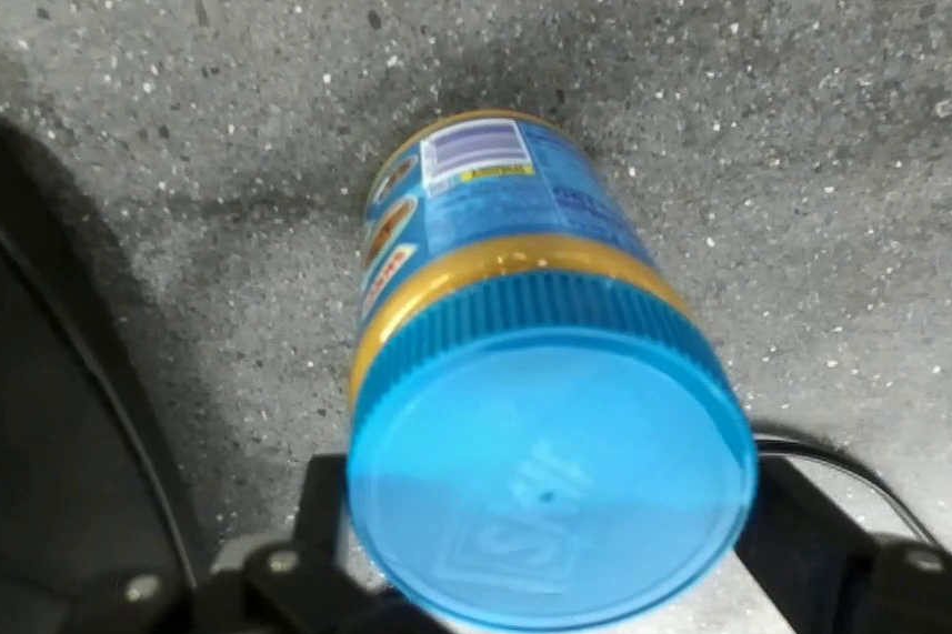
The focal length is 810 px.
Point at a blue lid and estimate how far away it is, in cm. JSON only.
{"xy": [554, 468], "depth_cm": 14.1}
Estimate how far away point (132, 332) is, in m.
0.274
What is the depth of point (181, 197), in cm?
24.8
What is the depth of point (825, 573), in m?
0.129
